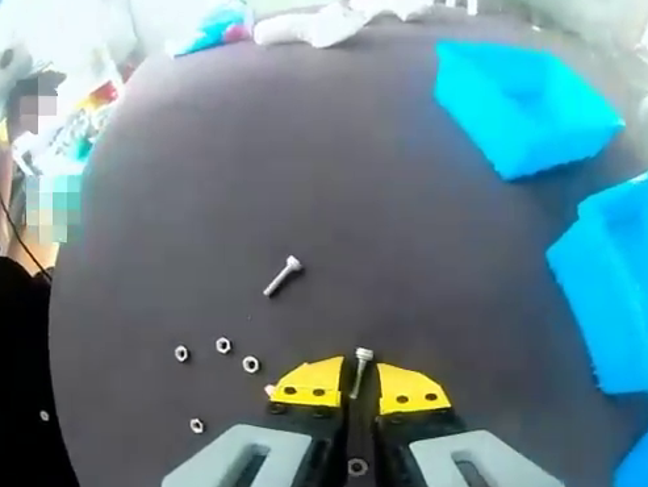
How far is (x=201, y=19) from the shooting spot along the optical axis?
0.273 metres

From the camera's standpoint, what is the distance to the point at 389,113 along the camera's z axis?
0.199 metres

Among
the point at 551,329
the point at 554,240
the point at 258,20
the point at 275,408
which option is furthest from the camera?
the point at 258,20

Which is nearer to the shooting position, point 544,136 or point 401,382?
point 401,382

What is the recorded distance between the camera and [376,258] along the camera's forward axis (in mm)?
146

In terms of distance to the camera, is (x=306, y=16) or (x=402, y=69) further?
(x=306, y=16)

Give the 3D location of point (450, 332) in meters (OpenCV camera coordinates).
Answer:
(0.061, 0.045, 0.124)

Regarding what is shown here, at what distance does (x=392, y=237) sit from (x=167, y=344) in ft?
0.473

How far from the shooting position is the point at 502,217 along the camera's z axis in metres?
0.148

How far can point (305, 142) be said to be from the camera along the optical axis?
0.625 ft

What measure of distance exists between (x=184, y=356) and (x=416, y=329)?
123 millimetres

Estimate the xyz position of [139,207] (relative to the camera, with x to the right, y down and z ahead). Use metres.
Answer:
(-0.146, -0.026, 0.183)

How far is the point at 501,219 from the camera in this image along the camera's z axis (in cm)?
14.8

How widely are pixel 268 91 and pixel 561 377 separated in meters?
0.313

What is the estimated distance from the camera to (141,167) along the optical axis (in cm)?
20.4

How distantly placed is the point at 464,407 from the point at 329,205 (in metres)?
0.133

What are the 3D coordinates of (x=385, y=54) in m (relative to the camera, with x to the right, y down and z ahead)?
(0.061, -0.208, 0.250)

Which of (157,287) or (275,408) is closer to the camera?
(275,408)

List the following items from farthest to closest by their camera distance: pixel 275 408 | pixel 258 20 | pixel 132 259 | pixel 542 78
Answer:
pixel 258 20 > pixel 542 78 > pixel 132 259 > pixel 275 408

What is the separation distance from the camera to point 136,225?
17.5cm

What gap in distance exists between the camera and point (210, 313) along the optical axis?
0.141m

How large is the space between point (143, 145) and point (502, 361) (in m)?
0.328

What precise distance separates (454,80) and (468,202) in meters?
0.103
